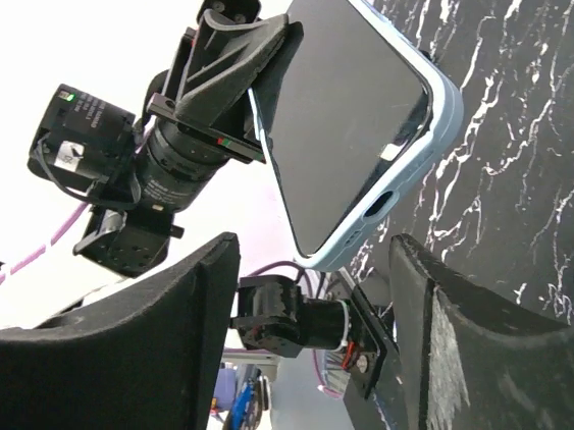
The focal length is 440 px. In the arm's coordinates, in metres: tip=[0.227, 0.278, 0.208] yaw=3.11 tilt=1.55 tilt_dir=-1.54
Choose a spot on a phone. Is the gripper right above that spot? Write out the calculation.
Phone: at (357, 104)
Going straight down, the gripper lands at: (311, 242)
Offset right in the image ≈ 0.034 m
Offset up in the image ≈ 0.034 m
Image right, in the arm's axes = (cos(yaw), sin(yaw)) = (cos(3.11), sin(3.11)) = (-1.000, 0.032)
Image up, in the arm's axes = (-sin(yaw), cos(yaw)) = (-0.032, -1.000)
Move = offset right × image right + offset up × image up = 0.034 × (-1.000, 0.032) + 0.034 × (-0.032, -1.000) = (-0.035, -0.033) m
Goal = tip + move = (0.227, 0.278) + (-0.035, -0.033) = (0.192, 0.245) m
Length of the move = √((-0.035)² + (-0.033)²) = 0.048 m
Lined up (within 0.02 m)? 0.048 ≥ 0.02, so no
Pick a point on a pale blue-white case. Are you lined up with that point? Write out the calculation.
Pale blue-white case: at (422, 154)
Going straight down, the gripper lands at: (311, 242)
Offset right in the image ≈ 0.051 m
Offset up in the image ≈ 0.002 m
Image right, in the arm's axes = (cos(yaw), sin(yaw)) = (cos(3.11), sin(3.11)) = (-1.000, 0.032)
Image up, in the arm's axes = (-sin(yaw), cos(yaw)) = (-0.032, -1.000)
Move = offset right × image right + offset up × image up = 0.051 × (-1.000, 0.032) + 0.002 × (-0.032, -1.000) = (-0.051, 0.000) m
Goal = tip + move = (0.227, 0.278) + (-0.051, 0.000) = (0.176, 0.278) m
Length of the move = √((-0.051)² + 0.000²) = 0.051 m
Lined up (within 0.02 m)? 0.051 ≥ 0.02, so no
